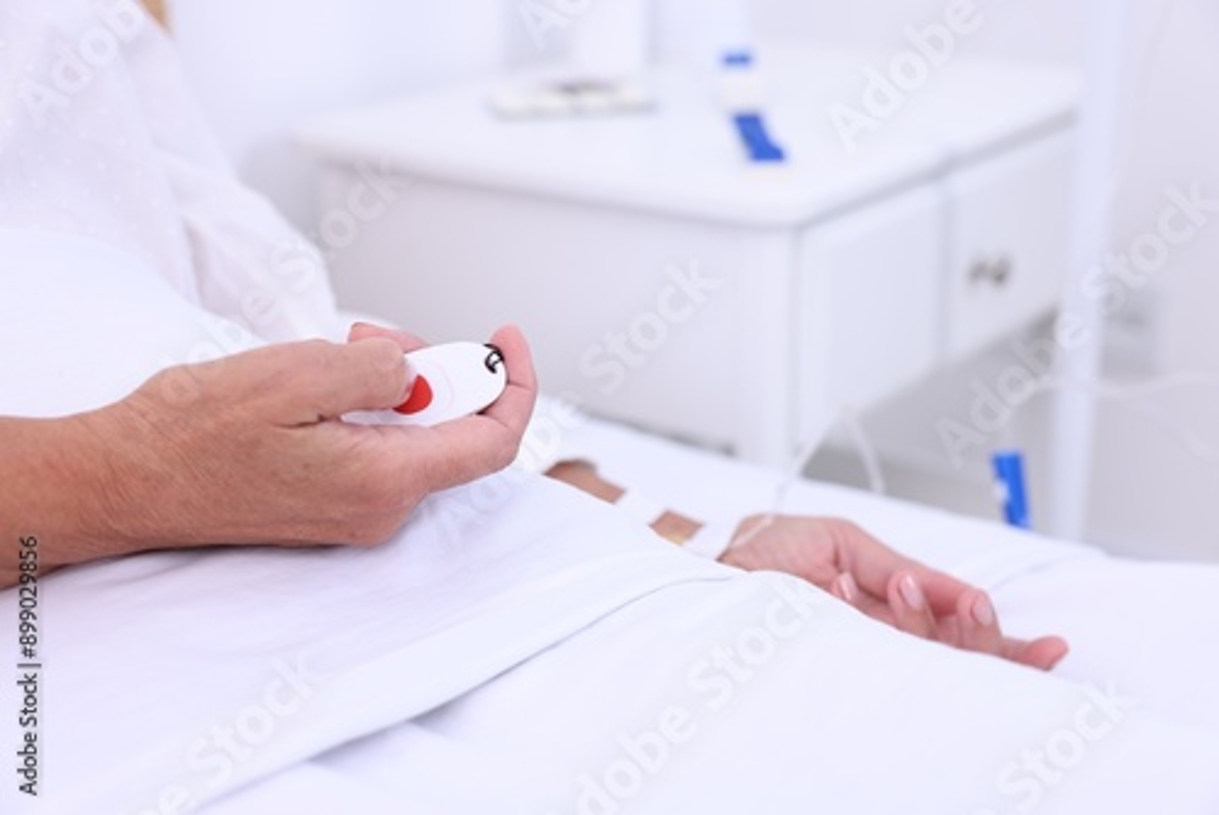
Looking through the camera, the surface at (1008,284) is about 1.74 m away.
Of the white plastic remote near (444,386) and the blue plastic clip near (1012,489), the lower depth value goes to the white plastic remote.
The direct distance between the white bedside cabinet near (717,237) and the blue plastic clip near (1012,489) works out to 0.25 m.
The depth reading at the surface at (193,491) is 1.06 m.
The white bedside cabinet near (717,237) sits 1.52 m from the camera.
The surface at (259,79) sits 1.73 m from the camera.
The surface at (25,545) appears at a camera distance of 1.06 m.
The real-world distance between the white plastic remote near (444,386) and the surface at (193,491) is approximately 0.12 m.
